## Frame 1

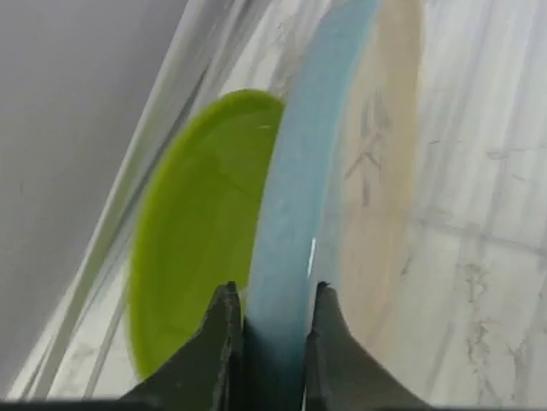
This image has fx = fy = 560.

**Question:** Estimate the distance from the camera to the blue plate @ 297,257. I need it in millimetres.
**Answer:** 108

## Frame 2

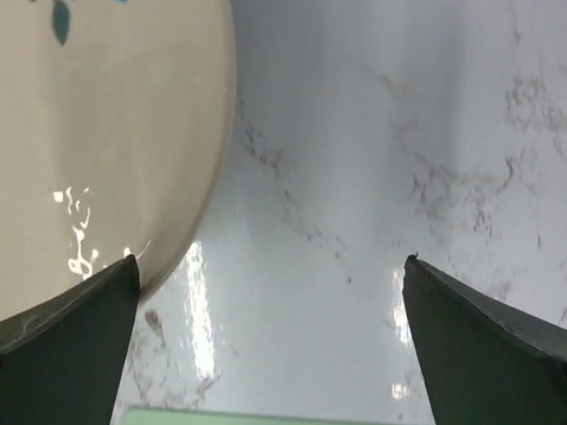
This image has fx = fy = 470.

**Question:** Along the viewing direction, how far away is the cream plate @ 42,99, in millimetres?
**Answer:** 174

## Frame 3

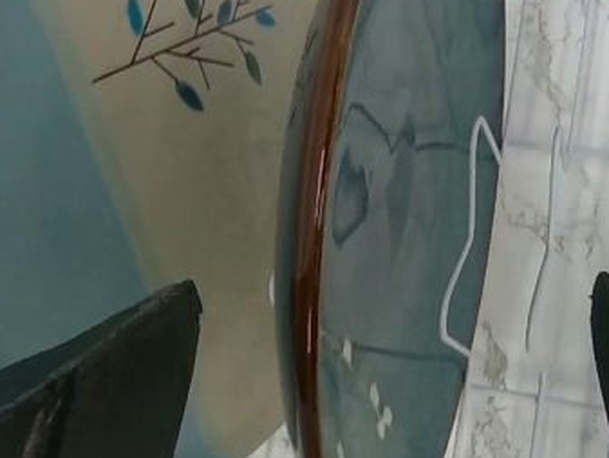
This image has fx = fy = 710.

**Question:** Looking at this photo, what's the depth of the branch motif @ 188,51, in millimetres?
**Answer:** 236

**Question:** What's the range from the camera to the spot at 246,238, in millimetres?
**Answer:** 265

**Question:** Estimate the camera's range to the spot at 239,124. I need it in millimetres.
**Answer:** 258

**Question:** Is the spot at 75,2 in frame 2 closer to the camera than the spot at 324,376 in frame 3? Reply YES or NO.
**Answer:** NO

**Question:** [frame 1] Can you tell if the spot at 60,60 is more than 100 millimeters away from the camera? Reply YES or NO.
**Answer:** YES

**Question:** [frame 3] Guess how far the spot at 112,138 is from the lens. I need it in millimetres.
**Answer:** 212

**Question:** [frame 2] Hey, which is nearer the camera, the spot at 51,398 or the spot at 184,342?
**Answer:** spot at 51,398

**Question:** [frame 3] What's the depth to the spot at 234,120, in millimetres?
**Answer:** 256

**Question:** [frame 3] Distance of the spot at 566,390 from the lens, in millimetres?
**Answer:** 303

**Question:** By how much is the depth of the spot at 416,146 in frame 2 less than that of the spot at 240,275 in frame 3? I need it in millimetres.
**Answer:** 77

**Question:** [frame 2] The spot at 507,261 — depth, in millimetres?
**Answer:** 192

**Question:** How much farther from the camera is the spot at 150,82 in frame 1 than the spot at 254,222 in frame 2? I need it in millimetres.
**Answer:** 191

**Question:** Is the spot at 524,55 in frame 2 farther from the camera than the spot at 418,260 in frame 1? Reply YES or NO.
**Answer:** NO

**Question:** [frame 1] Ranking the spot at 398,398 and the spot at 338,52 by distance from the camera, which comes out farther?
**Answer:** spot at 338,52

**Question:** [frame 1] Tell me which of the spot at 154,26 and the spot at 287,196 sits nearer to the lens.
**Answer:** spot at 287,196

